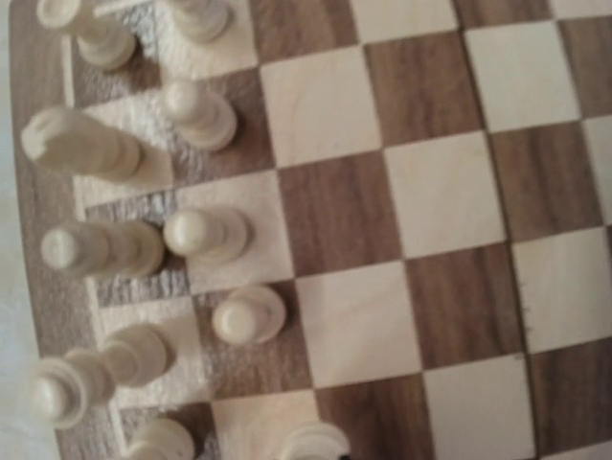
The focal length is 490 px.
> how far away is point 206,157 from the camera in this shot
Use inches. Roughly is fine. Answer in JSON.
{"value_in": 5}
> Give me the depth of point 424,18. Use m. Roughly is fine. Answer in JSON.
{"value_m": 0.13}
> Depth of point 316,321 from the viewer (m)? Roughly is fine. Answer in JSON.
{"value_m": 0.13}
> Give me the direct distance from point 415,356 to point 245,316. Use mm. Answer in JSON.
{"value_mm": 50}
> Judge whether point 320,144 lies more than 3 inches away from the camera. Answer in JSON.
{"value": true}
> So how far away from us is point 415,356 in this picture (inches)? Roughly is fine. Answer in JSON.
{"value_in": 5}
